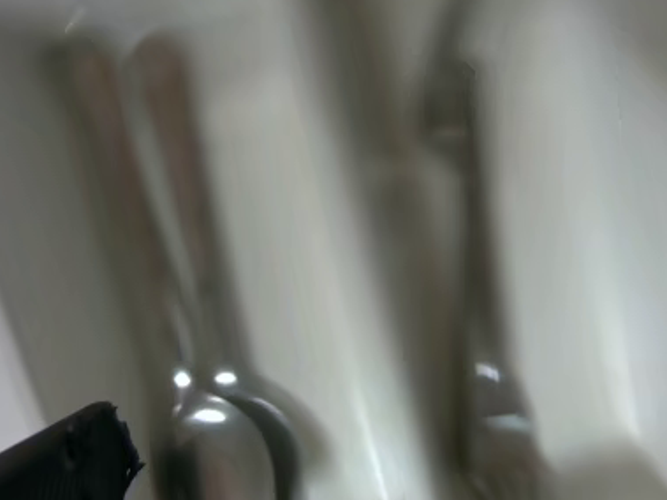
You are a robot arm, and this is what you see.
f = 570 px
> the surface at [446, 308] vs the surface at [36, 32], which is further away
the surface at [446, 308]
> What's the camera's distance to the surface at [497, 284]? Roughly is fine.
approximately 215 millimeters
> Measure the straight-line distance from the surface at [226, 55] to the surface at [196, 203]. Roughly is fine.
approximately 54 millimeters
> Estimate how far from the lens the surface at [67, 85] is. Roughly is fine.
approximately 200 millimeters
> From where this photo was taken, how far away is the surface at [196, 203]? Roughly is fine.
approximately 212 millimeters
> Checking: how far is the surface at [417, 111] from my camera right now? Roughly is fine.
approximately 204 millimeters
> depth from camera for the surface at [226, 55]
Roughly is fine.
approximately 204 millimeters
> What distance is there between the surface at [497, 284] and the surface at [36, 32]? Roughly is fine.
approximately 178 millimeters
